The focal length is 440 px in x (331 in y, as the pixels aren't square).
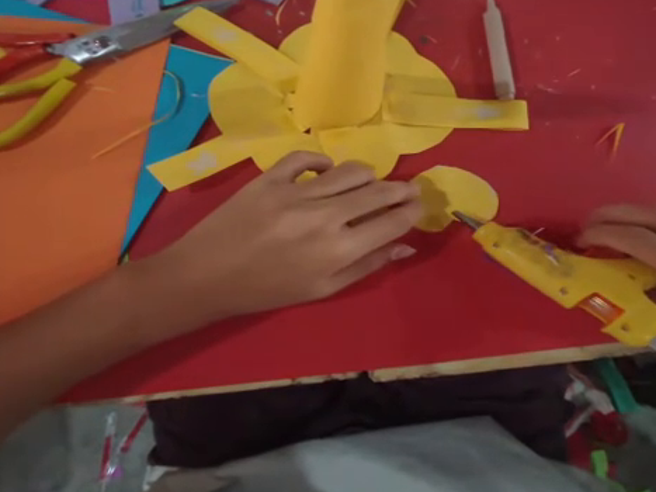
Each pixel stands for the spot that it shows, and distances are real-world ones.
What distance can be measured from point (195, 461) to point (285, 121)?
0.38 metres

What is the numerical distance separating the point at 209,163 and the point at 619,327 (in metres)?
0.26

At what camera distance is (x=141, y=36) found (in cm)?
27.8

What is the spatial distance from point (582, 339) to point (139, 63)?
382mm

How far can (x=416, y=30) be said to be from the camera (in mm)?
284

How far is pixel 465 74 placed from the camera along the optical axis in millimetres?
289

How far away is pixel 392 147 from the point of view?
288 mm

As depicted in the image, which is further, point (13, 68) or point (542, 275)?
point (13, 68)

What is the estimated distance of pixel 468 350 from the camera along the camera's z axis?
0.31 m

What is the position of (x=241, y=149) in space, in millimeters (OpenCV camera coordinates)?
(-56, -85, 282)

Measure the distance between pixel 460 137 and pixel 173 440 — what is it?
1.364ft

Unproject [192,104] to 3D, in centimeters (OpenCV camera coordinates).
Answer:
(-9.4, -12.8, 28.7)

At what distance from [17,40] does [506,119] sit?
349 mm

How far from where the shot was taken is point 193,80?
0.28 m

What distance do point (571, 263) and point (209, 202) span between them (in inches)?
8.78

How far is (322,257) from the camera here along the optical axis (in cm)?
23.9

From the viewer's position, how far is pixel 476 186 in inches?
11.46

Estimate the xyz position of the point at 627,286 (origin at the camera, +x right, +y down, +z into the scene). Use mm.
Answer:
(156, 25, 241)

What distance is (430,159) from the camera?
0.956 ft

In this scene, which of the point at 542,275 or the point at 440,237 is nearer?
the point at 542,275
